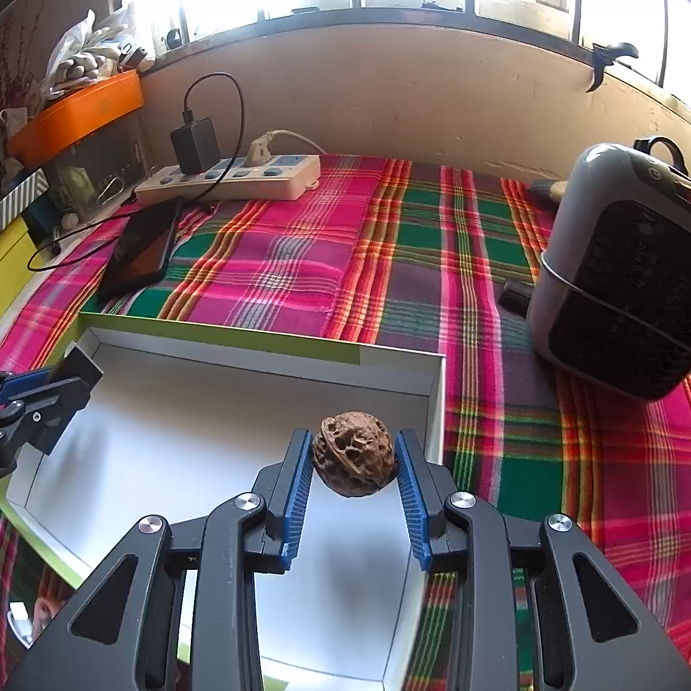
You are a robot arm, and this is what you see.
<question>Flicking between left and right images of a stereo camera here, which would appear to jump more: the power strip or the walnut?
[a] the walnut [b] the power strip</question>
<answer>a</answer>
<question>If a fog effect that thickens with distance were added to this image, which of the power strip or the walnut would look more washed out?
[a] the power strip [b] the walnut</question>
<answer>a</answer>
